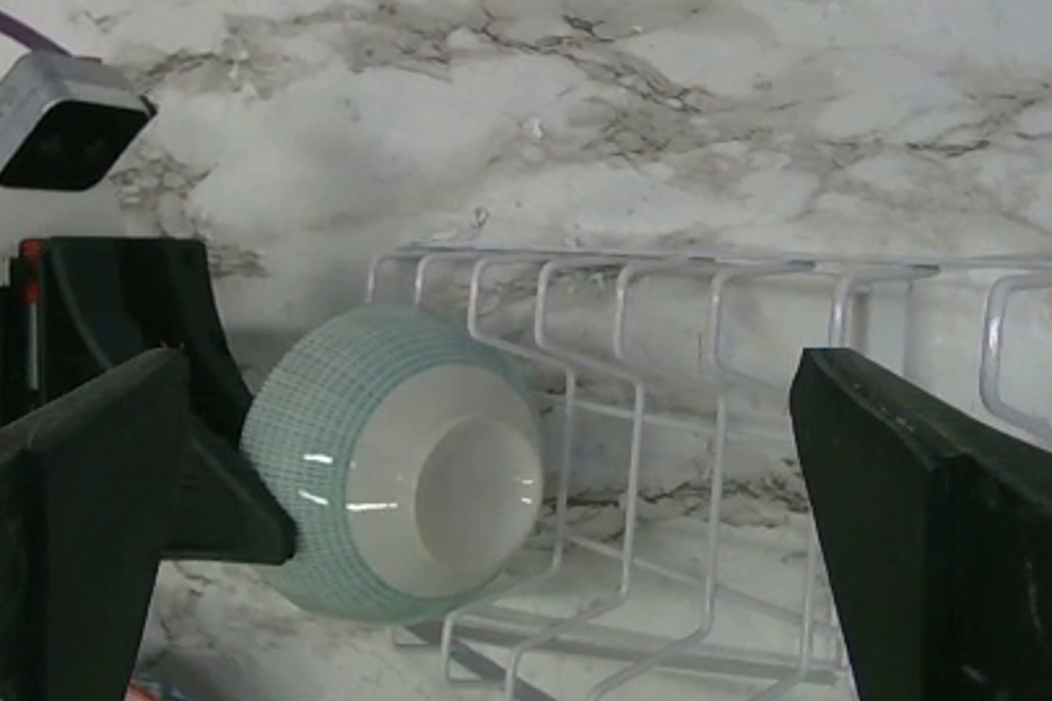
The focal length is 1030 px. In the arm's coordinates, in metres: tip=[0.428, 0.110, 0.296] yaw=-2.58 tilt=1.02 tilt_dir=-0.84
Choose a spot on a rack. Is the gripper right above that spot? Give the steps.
Rack: at (655, 356)
Where the gripper would land: (681, 359)
Error right in the picture ≈ -0.010 m
Error up in the picture ≈ 0.001 m
Picture right, in the arm's axes = (cos(yaw), sin(yaw)) = (cos(-2.58), sin(-2.58)) = (-0.846, -0.533)
Picture up, in the arm's axes = (-sin(yaw), cos(yaw)) = (0.533, -0.846)
Move = error right × picture right + error up × picture up = -0.010 × (-0.846, -0.533) + 0.001 × (0.533, -0.846) = (0.009, 0.004) m
New position = tip + move = (0.428, 0.110) + (0.009, 0.004) = (0.437, 0.114) m
Distance to move = √(0.009² + 0.004²) = 0.010 m
Lined up (within 0.02 m)? 0.010 < 0.02, so yes
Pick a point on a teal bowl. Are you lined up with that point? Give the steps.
Teal bowl: at (390, 429)
Where the gripper would land: (681, 359)
Error right in the picture ≈ -0.074 m
Error up in the picture ≈ -0.021 m
Picture right, in the arm's axes = (cos(yaw), sin(yaw)) = (cos(-2.58), sin(-2.58)) = (-0.846, -0.533)
Picture up, in the arm's axes = (-sin(yaw), cos(yaw)) = (0.533, -0.846)
Move = error right × picture right + error up × picture up = -0.074 × (-0.846, -0.533) + (-0.021) × (0.533, -0.846) = (0.051, 0.057) m
New position = tip + move = (0.428, 0.110) + (0.051, 0.057) = (0.479, 0.167) m
Distance to move = √(0.051² + 0.057²) = 0.076 m
Lined up (within 0.02 m)? 0.076 ≥ 0.02, so no
